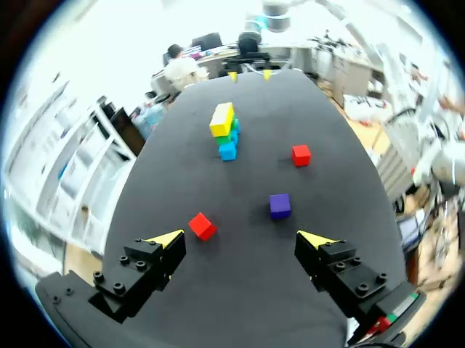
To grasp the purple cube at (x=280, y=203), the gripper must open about 3.1 cm.
